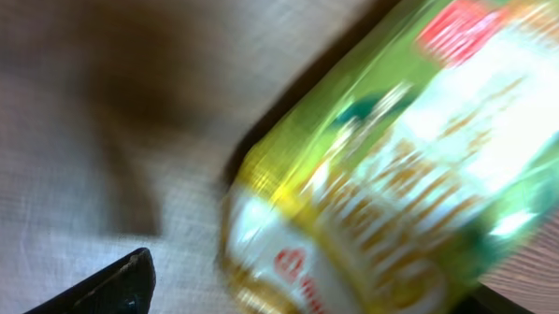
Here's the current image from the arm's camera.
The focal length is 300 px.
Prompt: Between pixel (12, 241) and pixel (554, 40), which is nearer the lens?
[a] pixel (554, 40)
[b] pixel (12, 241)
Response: a

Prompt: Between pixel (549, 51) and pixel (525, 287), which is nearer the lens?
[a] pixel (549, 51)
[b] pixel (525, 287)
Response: a

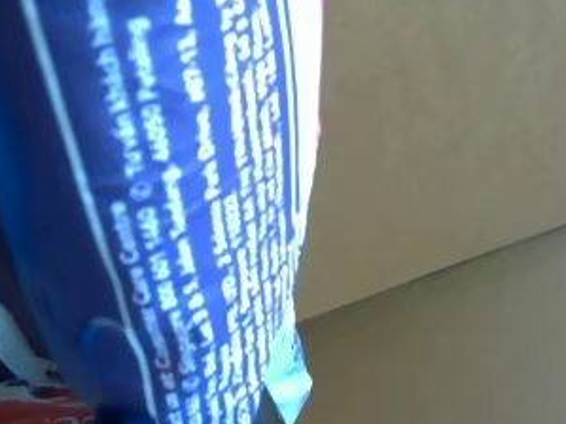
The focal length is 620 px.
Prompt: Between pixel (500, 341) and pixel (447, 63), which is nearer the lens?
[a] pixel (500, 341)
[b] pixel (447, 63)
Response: b

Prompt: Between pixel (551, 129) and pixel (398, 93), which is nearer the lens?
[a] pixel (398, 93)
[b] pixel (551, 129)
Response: a

